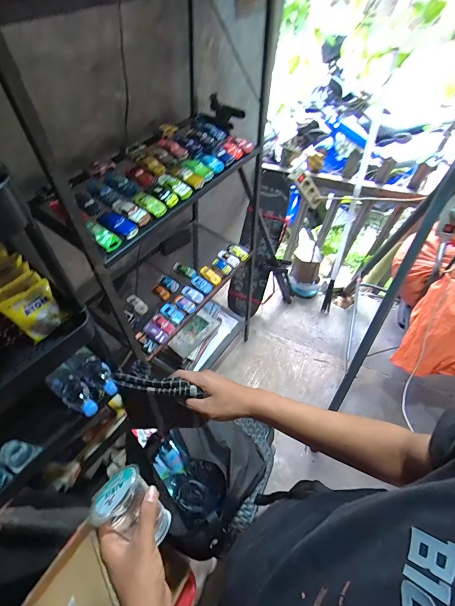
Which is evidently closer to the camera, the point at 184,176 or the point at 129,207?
the point at 129,207

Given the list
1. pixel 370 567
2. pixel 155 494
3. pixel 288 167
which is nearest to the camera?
pixel 370 567

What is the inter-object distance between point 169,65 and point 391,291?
3.863 ft

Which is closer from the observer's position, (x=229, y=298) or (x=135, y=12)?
(x=135, y=12)

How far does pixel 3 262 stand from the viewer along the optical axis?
2.035 ft

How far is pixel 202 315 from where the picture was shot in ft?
4.54

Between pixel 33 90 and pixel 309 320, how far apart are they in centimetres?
160.8

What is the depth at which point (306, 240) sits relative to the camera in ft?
5.94

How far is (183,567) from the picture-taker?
2.403ft

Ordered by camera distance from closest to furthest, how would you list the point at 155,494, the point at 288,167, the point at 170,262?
1. the point at 155,494
2. the point at 170,262
3. the point at 288,167

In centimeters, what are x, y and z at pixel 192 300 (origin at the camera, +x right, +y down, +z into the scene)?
(-11.5, -0.8, 98.9)

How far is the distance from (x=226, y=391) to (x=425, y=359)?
1.10m

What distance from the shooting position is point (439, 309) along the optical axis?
1192 mm

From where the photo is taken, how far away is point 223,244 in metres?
1.24

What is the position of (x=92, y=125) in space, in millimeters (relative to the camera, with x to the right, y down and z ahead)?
(-315, -415, 711)

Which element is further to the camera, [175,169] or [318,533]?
[175,169]

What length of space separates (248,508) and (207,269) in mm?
730

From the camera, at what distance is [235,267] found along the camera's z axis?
1080 millimetres

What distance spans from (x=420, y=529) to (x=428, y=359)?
1.17m

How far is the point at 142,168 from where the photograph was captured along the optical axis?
712 millimetres

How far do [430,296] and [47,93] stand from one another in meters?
1.36

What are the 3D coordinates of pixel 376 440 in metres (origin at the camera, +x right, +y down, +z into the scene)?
(0.201, 0.185, 0.409)

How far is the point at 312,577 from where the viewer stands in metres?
0.28
